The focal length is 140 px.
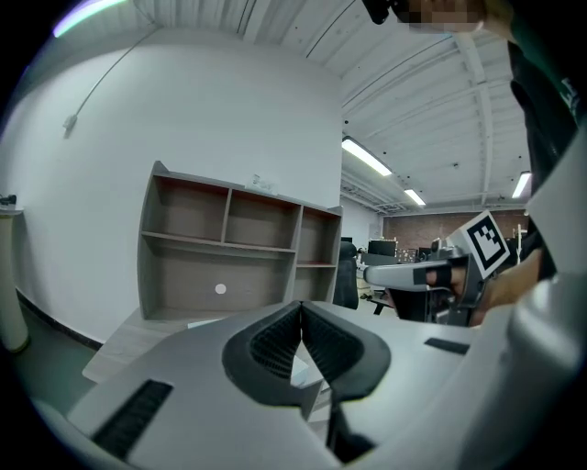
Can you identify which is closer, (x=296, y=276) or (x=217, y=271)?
(x=217, y=271)

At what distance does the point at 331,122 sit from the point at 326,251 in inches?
38.36

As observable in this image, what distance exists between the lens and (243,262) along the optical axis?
2.068ft

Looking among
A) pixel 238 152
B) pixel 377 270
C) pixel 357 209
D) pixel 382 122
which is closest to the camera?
pixel 377 270

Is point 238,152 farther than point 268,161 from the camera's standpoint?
No

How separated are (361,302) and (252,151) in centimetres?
308.0

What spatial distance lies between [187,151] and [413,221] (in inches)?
242.88

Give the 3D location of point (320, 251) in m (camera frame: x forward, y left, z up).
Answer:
(0.835, -0.149, -0.105)

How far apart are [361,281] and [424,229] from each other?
342.7 cm

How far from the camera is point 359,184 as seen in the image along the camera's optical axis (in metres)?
3.371

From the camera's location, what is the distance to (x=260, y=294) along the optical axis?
0.666m

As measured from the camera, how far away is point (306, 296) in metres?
0.792

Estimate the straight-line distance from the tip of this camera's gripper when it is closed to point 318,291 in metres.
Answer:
0.769

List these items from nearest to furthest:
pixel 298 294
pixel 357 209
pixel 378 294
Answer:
pixel 298 294, pixel 378 294, pixel 357 209

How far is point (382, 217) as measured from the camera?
16.254ft

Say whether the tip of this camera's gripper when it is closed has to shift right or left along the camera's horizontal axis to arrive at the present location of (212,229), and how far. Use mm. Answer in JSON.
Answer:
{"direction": "left", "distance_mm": 383}

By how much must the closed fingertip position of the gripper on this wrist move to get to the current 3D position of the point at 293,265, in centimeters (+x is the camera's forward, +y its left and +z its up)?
(50.6, 2.2, -8.7)

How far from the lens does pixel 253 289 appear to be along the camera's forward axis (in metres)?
0.652

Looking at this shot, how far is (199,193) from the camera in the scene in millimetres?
532

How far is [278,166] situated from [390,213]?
558.1 centimetres

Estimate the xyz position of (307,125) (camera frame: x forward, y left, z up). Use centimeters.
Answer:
(78.5, -7.7, 73.5)

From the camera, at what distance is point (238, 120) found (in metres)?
0.592

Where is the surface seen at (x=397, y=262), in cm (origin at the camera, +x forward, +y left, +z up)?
(219.7, -186.9, -52.1)

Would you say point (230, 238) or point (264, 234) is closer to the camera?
point (230, 238)

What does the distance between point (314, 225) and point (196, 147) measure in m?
0.748

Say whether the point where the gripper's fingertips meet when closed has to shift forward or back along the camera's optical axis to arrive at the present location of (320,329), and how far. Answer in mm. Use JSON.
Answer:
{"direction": "back", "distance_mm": 28}

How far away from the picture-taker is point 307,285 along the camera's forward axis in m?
0.793
